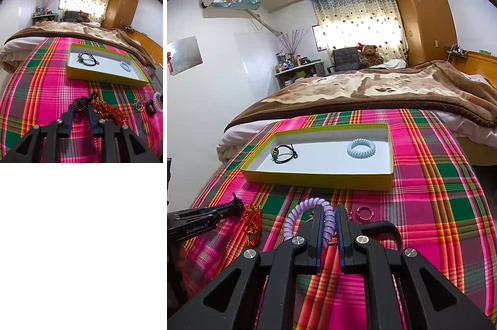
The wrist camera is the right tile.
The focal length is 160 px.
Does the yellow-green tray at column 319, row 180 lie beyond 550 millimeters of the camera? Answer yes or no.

No

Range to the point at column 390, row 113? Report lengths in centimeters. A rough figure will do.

Maybe 40 centimeters.

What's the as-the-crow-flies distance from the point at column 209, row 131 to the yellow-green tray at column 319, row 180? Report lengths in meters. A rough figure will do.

Roughly 1.57 meters.

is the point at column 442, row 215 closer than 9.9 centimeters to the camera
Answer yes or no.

No

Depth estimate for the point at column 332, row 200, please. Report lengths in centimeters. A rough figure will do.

Estimated at 22 centimeters.

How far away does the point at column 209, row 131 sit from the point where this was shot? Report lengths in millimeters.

About 1175 millimeters from the camera.

